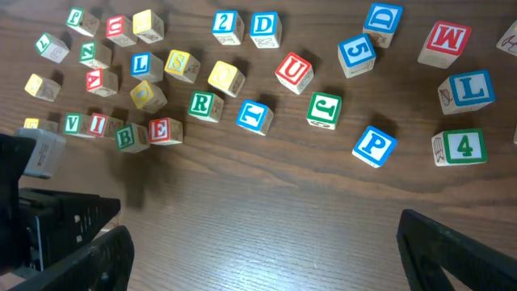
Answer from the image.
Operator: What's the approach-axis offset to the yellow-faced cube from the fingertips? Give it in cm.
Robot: Roughly 27.2 cm
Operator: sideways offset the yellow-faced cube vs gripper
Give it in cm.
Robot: Left: 9.9 cm
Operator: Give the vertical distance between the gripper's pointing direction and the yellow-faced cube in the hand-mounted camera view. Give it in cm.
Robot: Up: 2.4 cm
